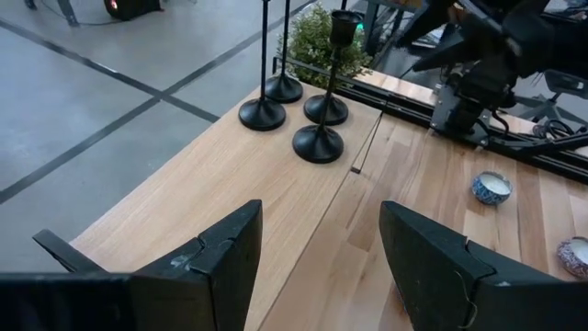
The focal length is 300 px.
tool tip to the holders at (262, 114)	34 centimeters
